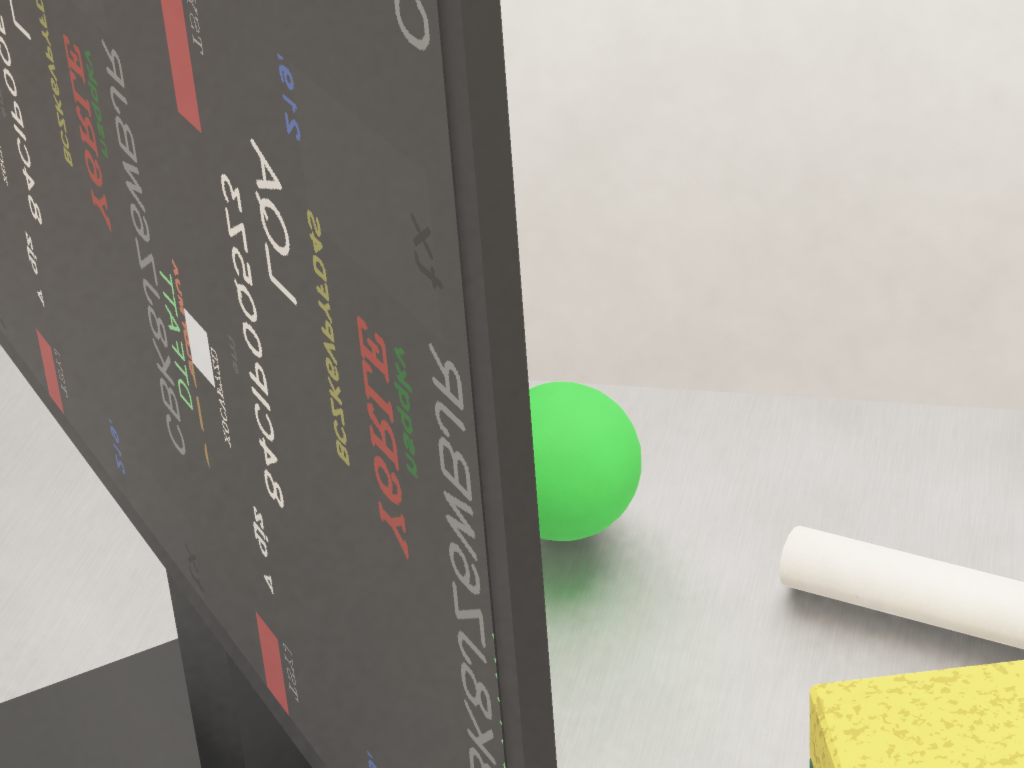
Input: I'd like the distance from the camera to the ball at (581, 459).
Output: Around 939 mm.
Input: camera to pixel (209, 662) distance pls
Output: Around 791 mm.
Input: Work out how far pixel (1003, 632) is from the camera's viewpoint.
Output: Around 888 mm.
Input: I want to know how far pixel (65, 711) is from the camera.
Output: Around 889 mm.
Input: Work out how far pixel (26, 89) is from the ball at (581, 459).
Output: Around 302 mm.
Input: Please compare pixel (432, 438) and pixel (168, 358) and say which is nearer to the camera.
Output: Pixel (432, 438).
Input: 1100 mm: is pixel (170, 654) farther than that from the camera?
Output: No.
